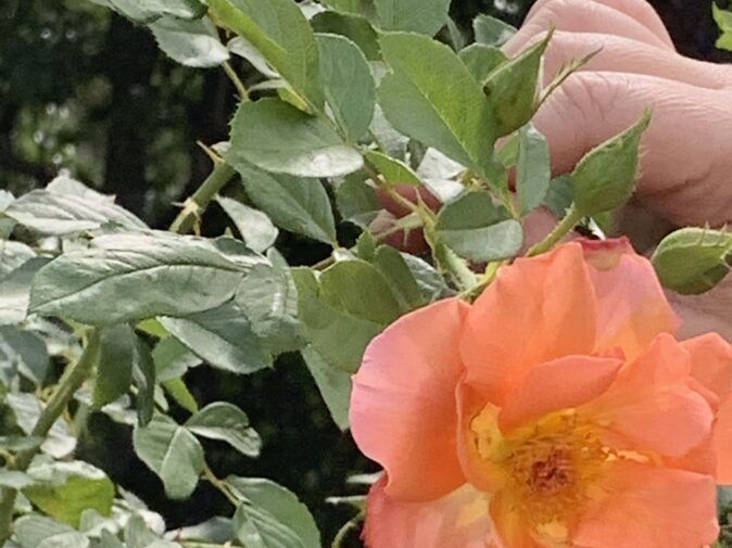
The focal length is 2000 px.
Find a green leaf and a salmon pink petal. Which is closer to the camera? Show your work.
Green leaf: at (138, 279), depth ≈ 44.7 cm
Salmon pink petal: at (413, 402), depth ≈ 40.1 cm
Compare the depths: 40.1 < 44.7
Answer: salmon pink petal
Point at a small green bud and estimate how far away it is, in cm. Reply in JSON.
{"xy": [699, 256], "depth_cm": 43.3}
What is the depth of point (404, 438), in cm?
40.3
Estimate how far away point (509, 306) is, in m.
0.401
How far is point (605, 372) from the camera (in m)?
0.401
